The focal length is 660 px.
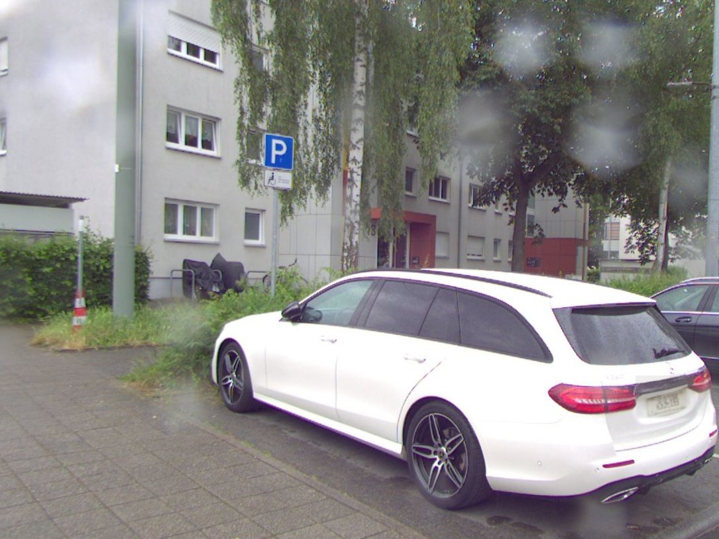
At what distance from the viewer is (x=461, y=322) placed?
167 inches

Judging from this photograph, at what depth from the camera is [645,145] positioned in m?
23.6

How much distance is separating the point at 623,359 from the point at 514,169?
67.5 ft

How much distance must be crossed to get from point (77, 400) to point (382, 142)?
794 centimetres

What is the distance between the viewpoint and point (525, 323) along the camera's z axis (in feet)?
13.3

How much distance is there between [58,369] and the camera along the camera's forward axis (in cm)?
797

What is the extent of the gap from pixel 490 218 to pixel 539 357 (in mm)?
33141

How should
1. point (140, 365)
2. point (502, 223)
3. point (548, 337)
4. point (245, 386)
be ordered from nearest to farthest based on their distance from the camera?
point (548, 337), point (245, 386), point (140, 365), point (502, 223)

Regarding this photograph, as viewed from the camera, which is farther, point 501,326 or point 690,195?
point 690,195

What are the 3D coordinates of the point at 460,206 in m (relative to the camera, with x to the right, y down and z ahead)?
(5.18, -3.12, 33.45)

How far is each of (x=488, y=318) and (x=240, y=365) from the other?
10.00 ft

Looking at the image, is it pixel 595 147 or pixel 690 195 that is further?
pixel 690 195

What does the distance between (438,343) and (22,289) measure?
35.0 feet

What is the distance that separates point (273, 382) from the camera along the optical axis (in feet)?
19.6

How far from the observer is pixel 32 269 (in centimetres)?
1281

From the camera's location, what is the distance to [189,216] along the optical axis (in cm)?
2105

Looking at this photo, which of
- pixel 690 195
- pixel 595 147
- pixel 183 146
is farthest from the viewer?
pixel 690 195

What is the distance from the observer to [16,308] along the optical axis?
12648 millimetres

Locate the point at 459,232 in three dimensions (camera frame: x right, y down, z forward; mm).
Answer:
(5145, -1806, 33470)

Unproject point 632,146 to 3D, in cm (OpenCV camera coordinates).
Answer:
(968, -419, 2283)

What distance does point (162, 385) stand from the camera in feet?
23.8

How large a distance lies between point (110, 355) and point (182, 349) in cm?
205

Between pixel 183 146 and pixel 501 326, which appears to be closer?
pixel 501 326
